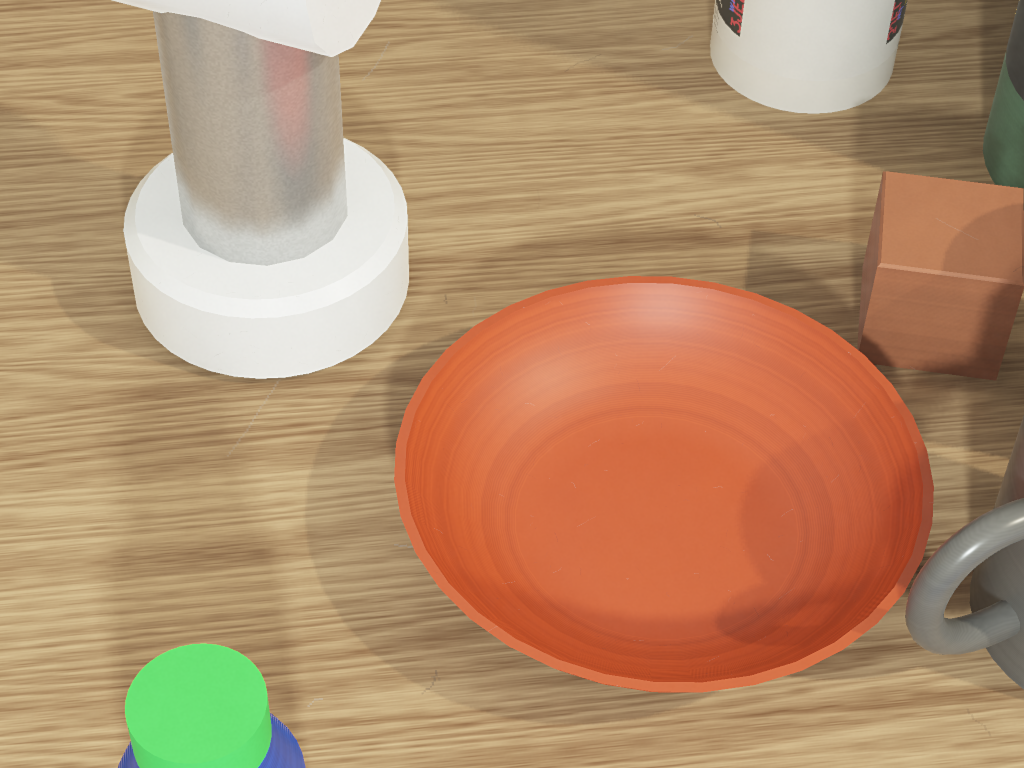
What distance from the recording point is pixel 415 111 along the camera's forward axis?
0.71m

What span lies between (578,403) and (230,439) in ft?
0.35

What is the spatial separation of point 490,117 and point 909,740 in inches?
11.15

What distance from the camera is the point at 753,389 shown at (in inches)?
23.70

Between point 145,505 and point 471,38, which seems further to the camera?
point 471,38

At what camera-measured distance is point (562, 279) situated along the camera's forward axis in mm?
649

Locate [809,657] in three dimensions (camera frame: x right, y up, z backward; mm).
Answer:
(78, -72, -513)

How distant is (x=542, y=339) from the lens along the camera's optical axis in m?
0.60

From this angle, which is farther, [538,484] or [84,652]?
[538,484]

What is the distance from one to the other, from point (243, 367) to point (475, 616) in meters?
0.13

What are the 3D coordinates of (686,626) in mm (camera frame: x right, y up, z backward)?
(49, -68, -551)

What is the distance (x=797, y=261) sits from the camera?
657mm

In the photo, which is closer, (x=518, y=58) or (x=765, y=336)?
(x=765, y=336)

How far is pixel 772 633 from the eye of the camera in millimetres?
544

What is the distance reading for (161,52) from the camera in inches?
22.04

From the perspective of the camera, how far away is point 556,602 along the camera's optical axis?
555 mm

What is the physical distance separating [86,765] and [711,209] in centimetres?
28.7

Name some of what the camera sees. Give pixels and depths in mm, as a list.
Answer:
- bowl (664, 484): 586 mm
